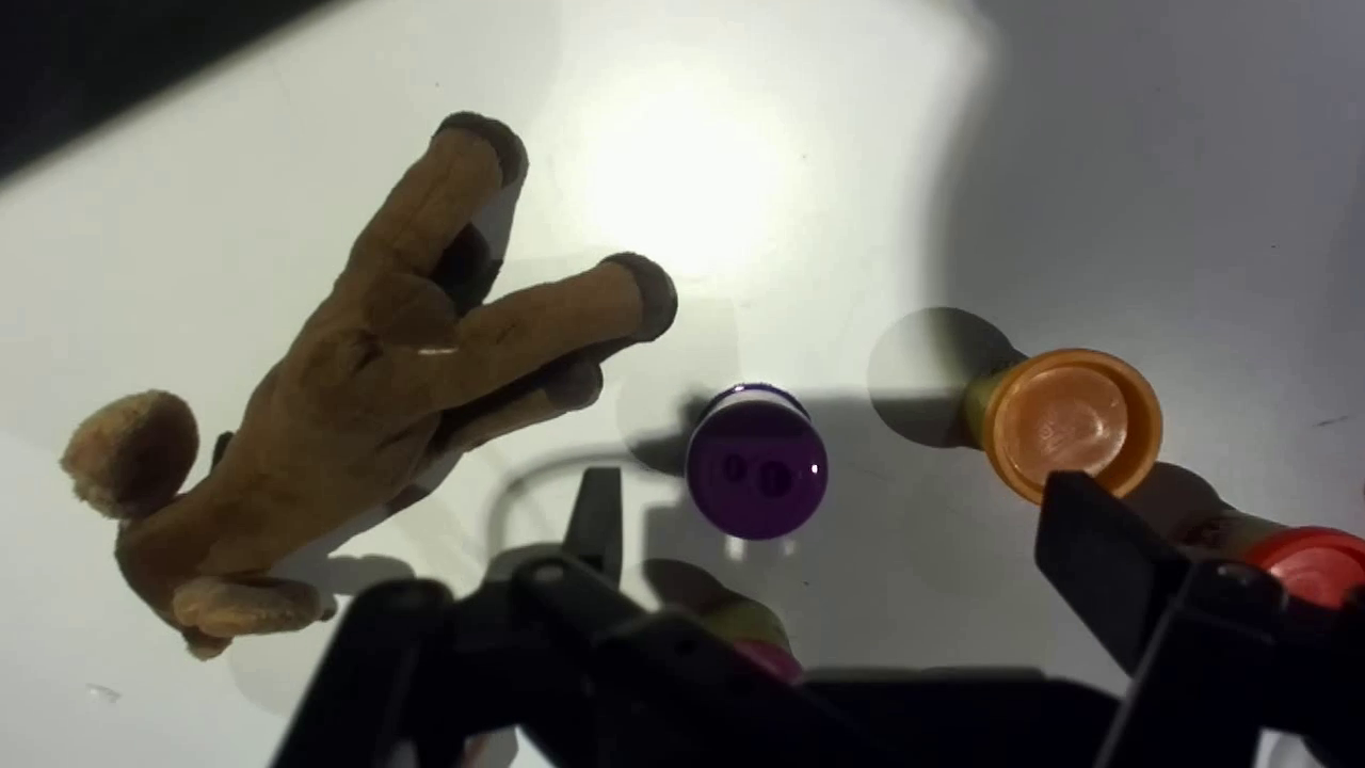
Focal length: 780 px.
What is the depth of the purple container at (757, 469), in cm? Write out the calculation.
True size ≈ 4.4 cm
Edge pixels: (689, 489), (819, 437)
Apparent size = sqrt((819 - 689)^2 + (489 - 437)^2) = 140 px
Depth = focal length * true size / apparent size = 780 * 4.4 / 140 = 24.5 cm
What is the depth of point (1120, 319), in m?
0.285
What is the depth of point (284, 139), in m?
0.304
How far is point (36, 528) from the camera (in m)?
0.332
